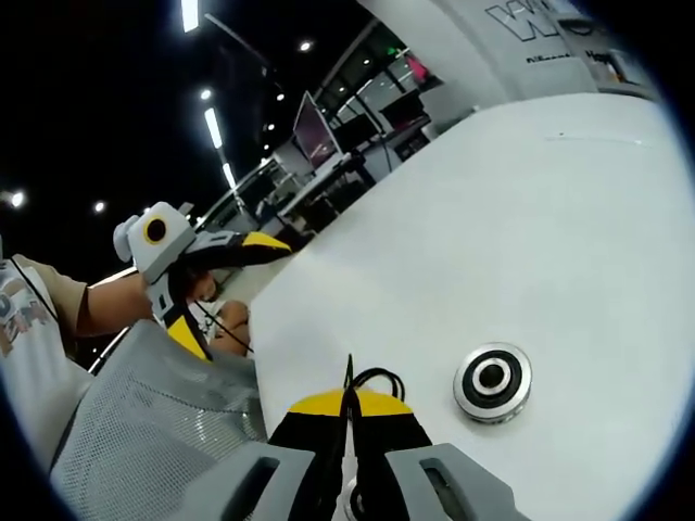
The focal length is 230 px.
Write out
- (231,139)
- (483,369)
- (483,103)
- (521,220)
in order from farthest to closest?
1. (231,139)
2. (483,103)
3. (521,220)
4. (483,369)

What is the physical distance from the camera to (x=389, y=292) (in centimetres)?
22.7

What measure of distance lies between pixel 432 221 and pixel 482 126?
53.0cm

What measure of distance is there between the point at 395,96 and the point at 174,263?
3.853 metres

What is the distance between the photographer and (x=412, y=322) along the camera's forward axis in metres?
0.179

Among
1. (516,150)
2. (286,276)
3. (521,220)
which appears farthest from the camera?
(286,276)

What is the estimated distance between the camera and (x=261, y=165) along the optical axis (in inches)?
166.70

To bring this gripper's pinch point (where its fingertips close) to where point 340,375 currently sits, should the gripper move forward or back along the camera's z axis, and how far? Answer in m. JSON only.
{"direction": "forward", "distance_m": 0.057}

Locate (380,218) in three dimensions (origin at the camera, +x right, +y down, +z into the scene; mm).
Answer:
(54, -99, 399)

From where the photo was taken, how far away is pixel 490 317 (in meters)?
0.135

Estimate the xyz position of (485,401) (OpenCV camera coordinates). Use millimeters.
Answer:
(65, 61, 83)

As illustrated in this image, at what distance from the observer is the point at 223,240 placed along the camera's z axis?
0.200 metres

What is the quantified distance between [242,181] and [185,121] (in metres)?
2.481

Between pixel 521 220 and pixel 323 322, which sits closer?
pixel 521 220

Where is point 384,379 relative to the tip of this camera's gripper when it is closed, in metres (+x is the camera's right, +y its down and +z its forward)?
(0.021, 0.015, 0.028)

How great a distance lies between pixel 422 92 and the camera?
1.517 meters

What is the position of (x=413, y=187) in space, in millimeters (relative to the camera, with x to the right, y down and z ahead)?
(125, -174, 425)

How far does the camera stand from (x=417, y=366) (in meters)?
0.145

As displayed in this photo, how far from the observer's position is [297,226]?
380.9 cm

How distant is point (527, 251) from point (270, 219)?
3.765m

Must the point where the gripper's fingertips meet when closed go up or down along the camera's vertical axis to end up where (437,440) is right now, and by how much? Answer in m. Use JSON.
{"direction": "down", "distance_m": 0.031}

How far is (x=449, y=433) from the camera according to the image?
9.6 cm

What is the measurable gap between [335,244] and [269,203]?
133.41 inches

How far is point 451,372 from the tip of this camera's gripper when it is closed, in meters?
0.059

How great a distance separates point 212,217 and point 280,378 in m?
5.019

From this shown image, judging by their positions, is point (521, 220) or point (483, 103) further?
point (483, 103)

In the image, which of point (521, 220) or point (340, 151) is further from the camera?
point (340, 151)
